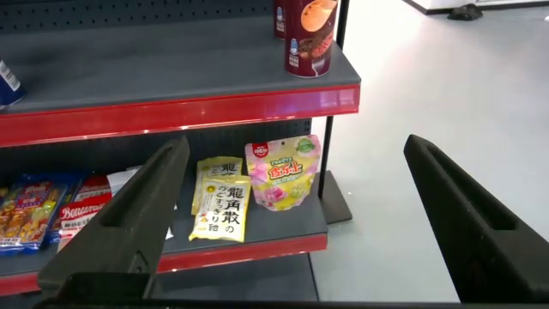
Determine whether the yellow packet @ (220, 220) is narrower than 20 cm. Yes.
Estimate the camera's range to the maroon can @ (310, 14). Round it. 34 cm from the camera.
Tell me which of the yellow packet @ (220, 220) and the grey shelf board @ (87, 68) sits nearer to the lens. I'd say the grey shelf board.
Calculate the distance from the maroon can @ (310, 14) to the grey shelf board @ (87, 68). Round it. Approximately 35 cm.
